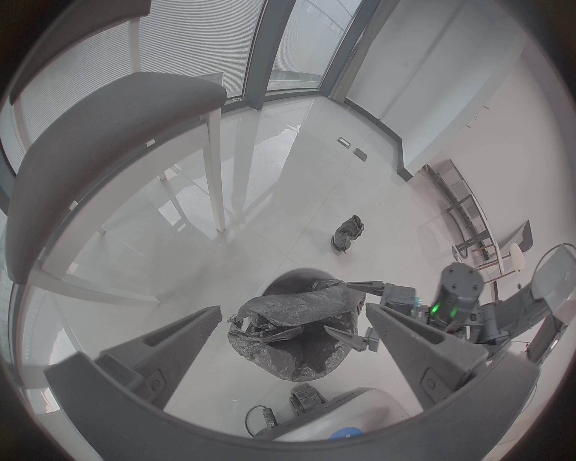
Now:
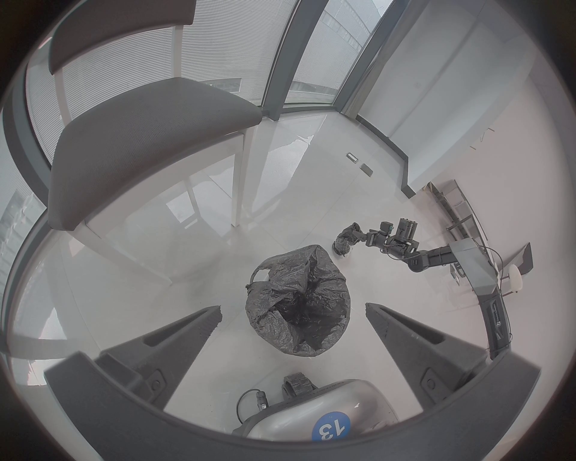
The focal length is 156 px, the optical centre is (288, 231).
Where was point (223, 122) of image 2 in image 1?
[170, 110]
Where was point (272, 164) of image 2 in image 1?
[258, 156]
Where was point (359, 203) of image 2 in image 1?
[355, 191]
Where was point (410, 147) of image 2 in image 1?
[403, 128]
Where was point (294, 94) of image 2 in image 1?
[279, 83]
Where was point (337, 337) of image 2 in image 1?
[343, 355]
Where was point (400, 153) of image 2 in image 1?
[393, 135]
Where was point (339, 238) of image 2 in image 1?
[338, 233]
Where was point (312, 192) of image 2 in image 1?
[304, 183]
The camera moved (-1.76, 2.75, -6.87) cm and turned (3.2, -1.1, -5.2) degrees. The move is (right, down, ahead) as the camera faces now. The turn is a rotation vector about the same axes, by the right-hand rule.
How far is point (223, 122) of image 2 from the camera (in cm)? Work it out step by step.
Same point in image 1: (170, 110)
Lens distortion: too large to triangulate
Estimated depth ≈ 20.0 cm
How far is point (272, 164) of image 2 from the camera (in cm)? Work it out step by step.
Same point in image 1: (258, 156)
Lens distortion: small
Corrected for the turn = (258, 156) rotated by (-3.2, 1.1, 5.2) degrees = (268, 164)
Disparity in x = 268 − 272 = -4 px, too small to triangulate
Estimated depth ≈ 85.1 cm
